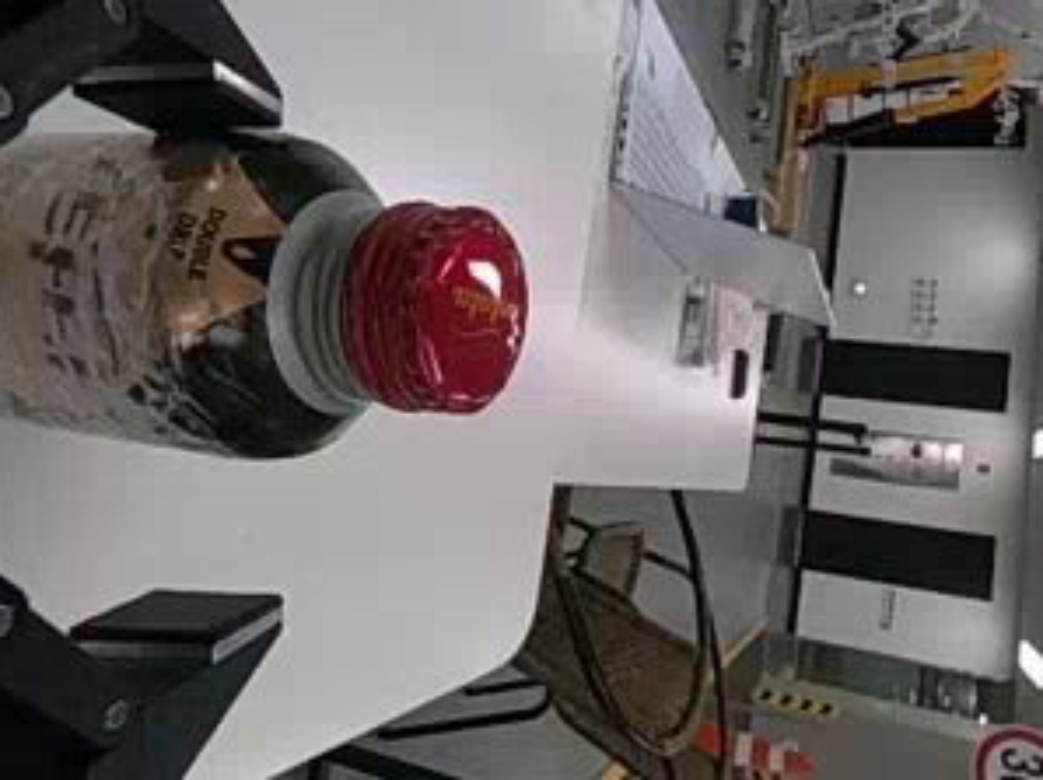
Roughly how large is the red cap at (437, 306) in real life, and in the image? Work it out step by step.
Actual span ≈ 3.5 cm
Edges: (437, 208), (437, 410)
Span in the image = 410 - 208 = 202 px
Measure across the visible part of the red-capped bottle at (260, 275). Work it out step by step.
Actual span ≈ 5.9 cm
Edges: (260, 138), (260, 456)
Span in the image = 456 - 138 = 318 px
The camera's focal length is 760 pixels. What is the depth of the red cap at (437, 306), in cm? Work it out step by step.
Depth = focal length · actual span / span in the image = 760 · 3.5 / 202 = 13.2 cm
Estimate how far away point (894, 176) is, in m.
8.41
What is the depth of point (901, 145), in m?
8.43
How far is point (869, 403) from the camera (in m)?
8.39
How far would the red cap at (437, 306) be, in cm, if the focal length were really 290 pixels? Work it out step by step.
Depth = focal length · actual span / span in the image = 290 · 3.5 / 202 = 5.0 cm
